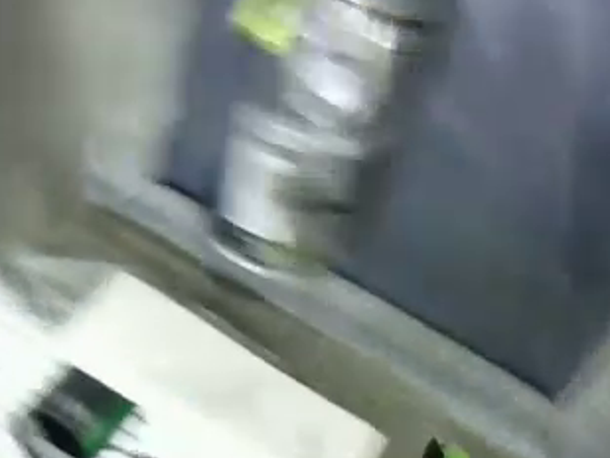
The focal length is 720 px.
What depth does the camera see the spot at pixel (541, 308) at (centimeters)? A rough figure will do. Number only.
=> 29
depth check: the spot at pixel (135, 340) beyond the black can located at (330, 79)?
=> Yes.
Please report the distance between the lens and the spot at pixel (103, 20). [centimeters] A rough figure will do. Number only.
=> 26
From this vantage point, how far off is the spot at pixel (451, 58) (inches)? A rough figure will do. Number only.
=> 10
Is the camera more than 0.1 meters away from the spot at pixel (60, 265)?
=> Yes.
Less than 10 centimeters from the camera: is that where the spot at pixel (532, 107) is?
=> No.
